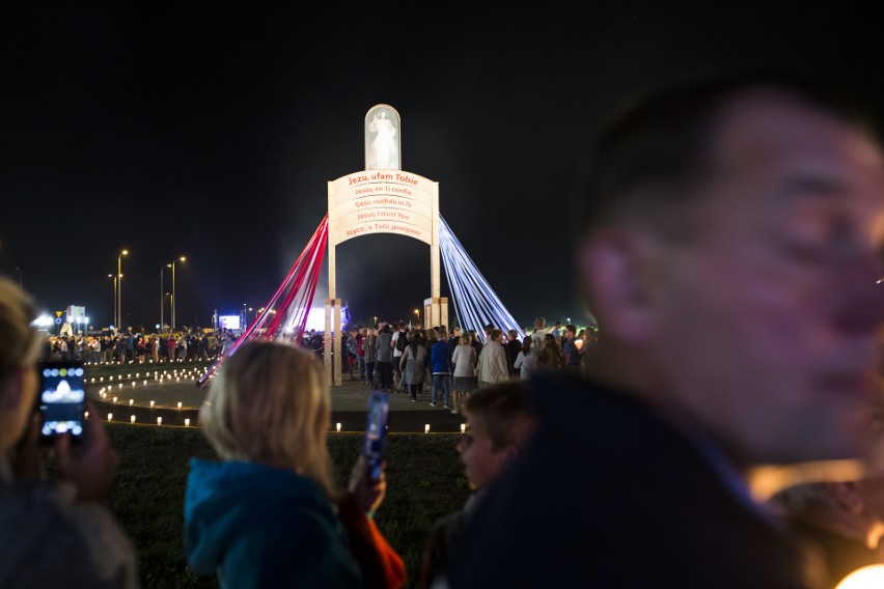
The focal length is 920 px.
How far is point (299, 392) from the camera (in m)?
1.410
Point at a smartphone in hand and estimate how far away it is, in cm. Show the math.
Pixel: (376, 432)
Opposite edges: (371, 479), (380, 391)
Size in pixels = √((380 - 371)² + (479 - 391)²) = 88 px
True size ≈ 14.0 cm
Depth = focal length · true size / size in pixels = 920 · 14.0 / 88 = 146.4 cm
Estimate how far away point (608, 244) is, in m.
1.070
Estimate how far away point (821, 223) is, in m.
1.048
